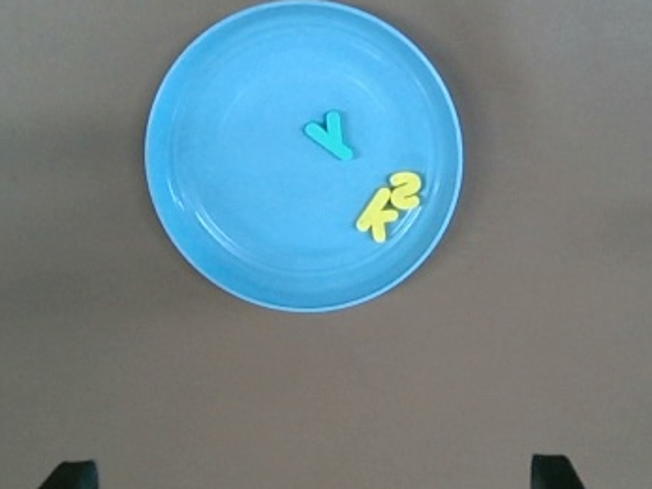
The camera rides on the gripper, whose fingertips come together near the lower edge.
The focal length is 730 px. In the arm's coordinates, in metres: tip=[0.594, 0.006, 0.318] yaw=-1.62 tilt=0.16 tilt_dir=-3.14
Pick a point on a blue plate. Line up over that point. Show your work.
Blue plate: pixel (290, 113)
Spot straight below the gripper: (344, 171)
Error right in the image ≈ -0.035 m
Error up in the image ≈ 0.038 m
Image right, in the arm's axes = (cos(yaw), sin(yaw)) = (cos(-1.62), sin(-1.62)) = (-0.049, -0.999)
Image up, in the arm's axes = (-sin(yaw), cos(yaw)) = (0.999, -0.049)
Move = error right × image right + error up × image up = -0.035 × (-0.049, -0.999) + 0.038 × (0.999, -0.049) = (0.040, 0.033) m
Target = tip + move = (0.594, 0.006) + (0.040, 0.033) = (0.634, 0.039) m
Length of the move = √(0.040² + 0.033²) = 0.052 m
Lined up before the move (within 0.02 m)? 0.052 ≥ 0.02, so no
